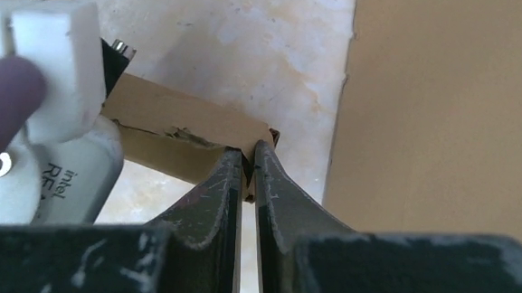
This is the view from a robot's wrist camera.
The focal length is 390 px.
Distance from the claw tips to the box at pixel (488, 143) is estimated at 22.1 cm.
